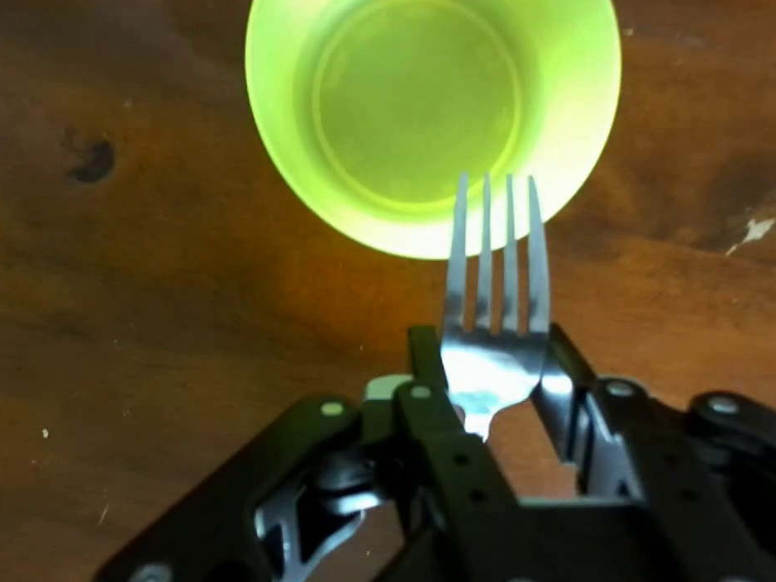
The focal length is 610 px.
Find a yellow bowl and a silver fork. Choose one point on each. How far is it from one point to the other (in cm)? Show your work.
Yellow bowl: pixel (289, 119), depth ~ 21.2 cm
Silver fork: pixel (494, 367), depth ~ 15.6 cm
Gap across the image ~ 10.1 cm
Depth gap = 21.2 - 15.6 = 5.6 cm
Total distance = sqrt(gap across the image**2 + depth gap**2) = sqrt(10.1**2 + 5.6**2) = 11.5 cm
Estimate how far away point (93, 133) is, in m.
0.233
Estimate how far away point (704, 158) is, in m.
0.248
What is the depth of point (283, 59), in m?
0.207
